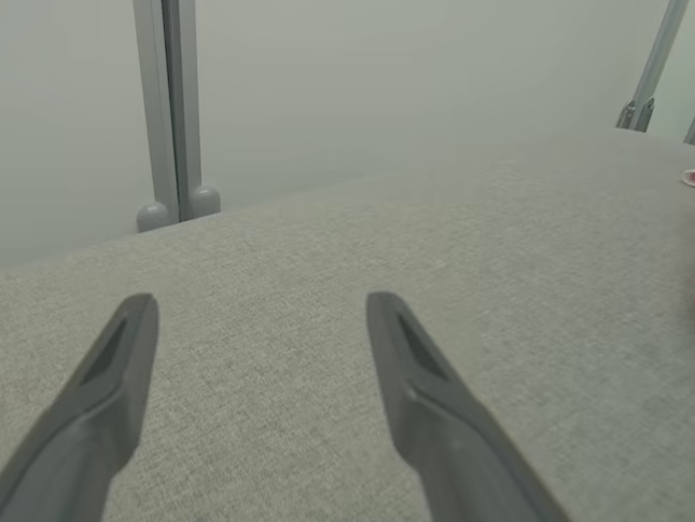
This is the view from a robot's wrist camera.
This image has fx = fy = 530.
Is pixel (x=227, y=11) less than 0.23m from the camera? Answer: No.
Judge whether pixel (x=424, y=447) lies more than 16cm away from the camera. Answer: No.
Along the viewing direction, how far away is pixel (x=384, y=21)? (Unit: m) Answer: Approximately 0.703m.
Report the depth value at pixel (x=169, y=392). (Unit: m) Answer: Approximately 0.193m.
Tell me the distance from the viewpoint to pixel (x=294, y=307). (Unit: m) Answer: Approximately 0.246m.
